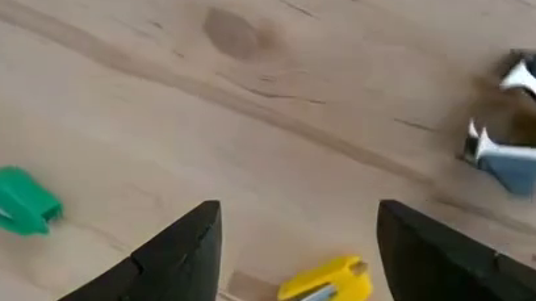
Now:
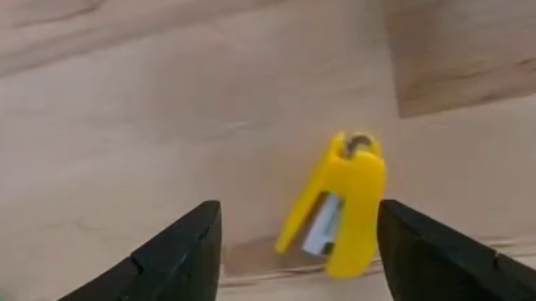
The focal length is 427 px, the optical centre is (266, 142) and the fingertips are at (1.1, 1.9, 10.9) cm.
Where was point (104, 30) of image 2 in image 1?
[265, 111]
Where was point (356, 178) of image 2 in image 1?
[352, 286]
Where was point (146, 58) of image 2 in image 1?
[277, 141]
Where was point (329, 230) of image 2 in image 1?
out of view
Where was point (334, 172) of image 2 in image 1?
[341, 276]
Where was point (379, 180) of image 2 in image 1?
[363, 296]
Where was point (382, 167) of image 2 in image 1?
[369, 290]
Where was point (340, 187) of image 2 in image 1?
[339, 285]
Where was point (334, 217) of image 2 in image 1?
[324, 299]
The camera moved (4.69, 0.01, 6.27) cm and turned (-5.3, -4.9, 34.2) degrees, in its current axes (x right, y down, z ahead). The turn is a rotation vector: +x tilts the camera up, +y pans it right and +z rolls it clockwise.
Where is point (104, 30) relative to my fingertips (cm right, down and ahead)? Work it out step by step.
Match in image 1: (265, 111)
Lens distortion: small
With the camera's turn undone = (265, 111) rotated by (5.3, 4.9, -34.2) degrees = (271, 69)
Disparity in x = 271 - 104 = 167 px
Pixels from centre = 271 - 266 = 5 px
Depth = (focal length * move right - pixels from centre * move ahead) / disparity = (427 * 4.69 - 5 * 6.27) / 167 = (2002.63 - 31.35) / 167 = 1971.28 / 167 = 11.8 cm
Right of the camera = (x - centre x) * depth / focal length = (104 - 266) * 11.8 / 427 = -4.5 cm
Down from the camera = (y - centre y) * depth / focal length = (30 - 142) * 11.8 / 427 = -3.1 cm
Offset = (right, down, depth) - fingertips = (-4.5, -3.1, 11.8) - (1.1, 1.9, 10.9) = (-5.6, -5.0, 0.9) cm
Between the fingers? no
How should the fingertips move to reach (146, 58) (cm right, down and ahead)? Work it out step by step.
Match in image 1: (277, 141)
Lens distortion: small
With the camera's turn undone = (277, 141) rotated by (5.3, 4.9, -34.2) degrees = (298, 87)
Disparity in x = 298 - 146 = 152 px
Pixels from centre = 298 - 266 = 32 px
Depth = (focal length * move right - pixels from centre * move ahead) / disparity = (427 * 4.69 - 32 * 6.27) / 152 = (2002.63 - 200.64) / 152 = 1801.99 / 152 = 11.9 cm
Right of the camera = (x - centre x) * depth / focal length = (146 - 266) * 11.9 / 427 = -3.3 cm
Down from the camera = (y - centre y) * depth / focal length = (58 - 142) * 11.9 / 427 = -2.3 cm
Offset = (right, down, depth) - fingertips = (-3.3, -2.3, 11.9) - (1.1, 1.9, 10.9) = (-4.4, -4.2, 1.0) cm
Between the fingers? no
